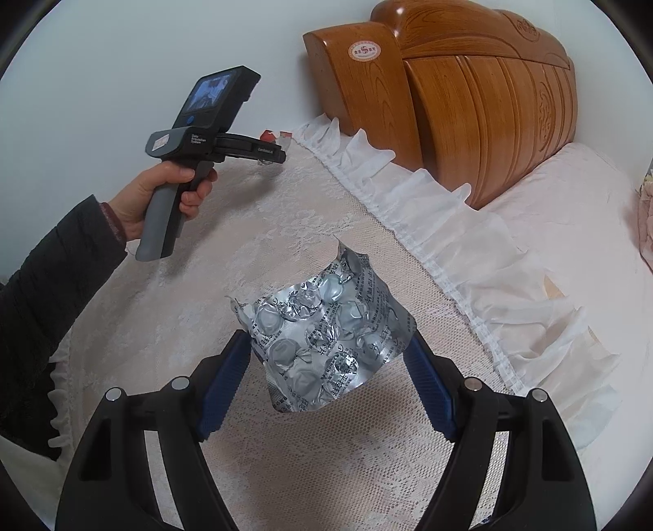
**Question:** Point to the empty silver pill blister sheet.
**Answer:** (322, 335)

**Question:** If I'm looking through this camera, how far away is the carved wooden headboard at pixel (469, 94) in mm?
**Answer:** 354 mm

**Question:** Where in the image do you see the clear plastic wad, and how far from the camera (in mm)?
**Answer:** not in frame

**Question:** Work out how much farther the spot at pixel (487, 125) lies from the camera than the spot at pixel (236, 102) does. (Unit: mm)
**Answer:** 216 mm

